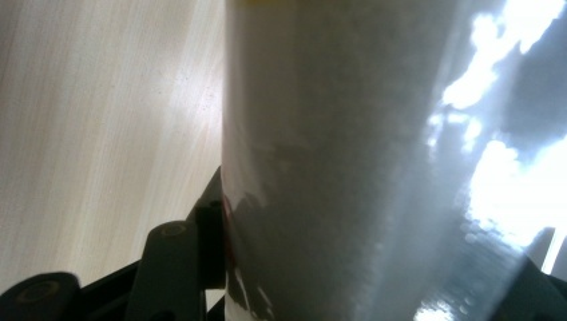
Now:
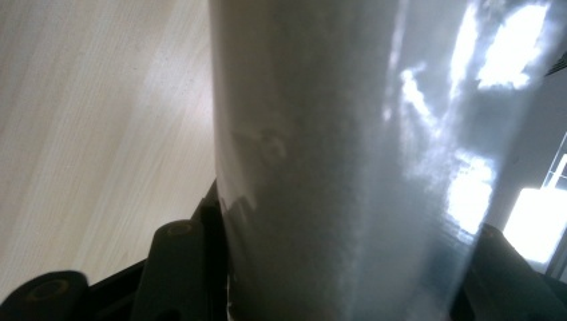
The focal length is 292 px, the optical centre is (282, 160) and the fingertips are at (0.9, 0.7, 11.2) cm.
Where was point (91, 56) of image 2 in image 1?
[121, 88]
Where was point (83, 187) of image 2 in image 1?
[126, 209]
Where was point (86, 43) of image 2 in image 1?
[115, 76]
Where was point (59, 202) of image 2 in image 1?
[107, 226]
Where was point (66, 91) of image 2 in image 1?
[102, 123]
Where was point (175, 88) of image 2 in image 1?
[197, 105]
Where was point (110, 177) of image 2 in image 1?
[148, 197]
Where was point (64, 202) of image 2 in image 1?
[111, 225]
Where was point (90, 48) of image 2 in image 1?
[119, 80]
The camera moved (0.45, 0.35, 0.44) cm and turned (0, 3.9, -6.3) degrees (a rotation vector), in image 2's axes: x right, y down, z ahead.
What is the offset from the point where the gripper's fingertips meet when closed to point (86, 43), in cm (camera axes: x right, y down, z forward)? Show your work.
In image 1: (115, 76)
Lens distortion: small, but the point shifts too little to triangulate reliably
Depth ~ 15.4 cm
Right of the camera ~ -10.5 cm
Down from the camera ~ -6.2 cm
From the fingertips = (right, down, depth) - fingertips = (-10.5, -6.2, 15.4) - (0.9, 0.7, 11.2) = (-11.4, -6.9, 4.2) cm
Between the fingers? no
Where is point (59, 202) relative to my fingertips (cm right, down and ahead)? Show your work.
In image 1: (107, 226)
Lens distortion: small
Without the rotation = (107, 226) rotated by (0, -3.9, 6.3) degrees = (72, 207)
Disparity in x = 72 - 59 = 13 px
Pixels from centre = 72 - 282 = -210 px
Depth = (focal length * move right - pixels from centre * move ahead) / disparity = (292 * 0.45 - (-210) * 0.44) / 13 = (131.4 - (-92.4)) / 13 = 223.8 / 13 = 17.2 cm
Right of the camera ~ -13.3 cm
Down from the camera ~ 2.5 cm
From the fingertips = (right, down, depth) - fingertips = (-13.3, 2.5, 17.2) - (0.9, 0.7, 11.2) = (-14.2, 1.8, 6.0) cm
Between the fingers? no
